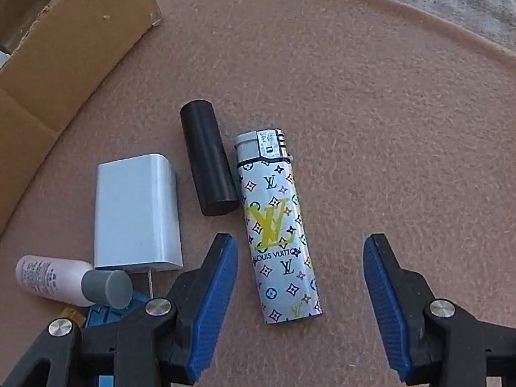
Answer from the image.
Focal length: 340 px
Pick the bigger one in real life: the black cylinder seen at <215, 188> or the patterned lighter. The patterned lighter.
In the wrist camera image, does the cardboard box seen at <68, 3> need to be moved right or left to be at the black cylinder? Right.
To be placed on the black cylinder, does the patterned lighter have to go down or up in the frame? Up.
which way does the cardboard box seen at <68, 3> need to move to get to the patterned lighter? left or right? Right.
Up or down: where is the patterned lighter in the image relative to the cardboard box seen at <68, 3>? Down.
